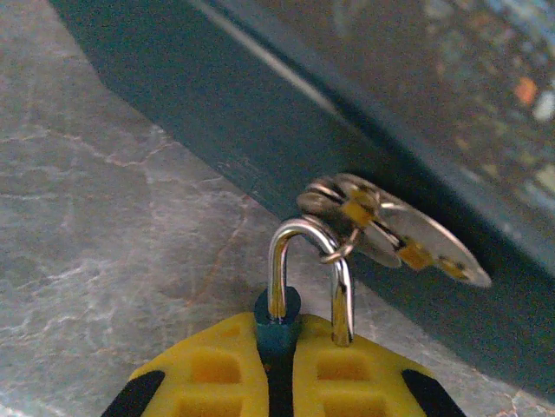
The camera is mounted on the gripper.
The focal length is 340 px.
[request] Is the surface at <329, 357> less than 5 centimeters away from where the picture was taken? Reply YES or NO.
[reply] NO
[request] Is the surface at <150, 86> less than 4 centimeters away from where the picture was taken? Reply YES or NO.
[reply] NO
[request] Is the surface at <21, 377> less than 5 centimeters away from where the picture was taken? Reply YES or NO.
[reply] NO
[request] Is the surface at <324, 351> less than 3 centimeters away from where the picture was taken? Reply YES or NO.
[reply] NO
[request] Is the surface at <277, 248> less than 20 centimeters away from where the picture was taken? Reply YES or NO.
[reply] YES
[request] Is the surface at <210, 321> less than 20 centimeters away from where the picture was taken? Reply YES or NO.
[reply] YES
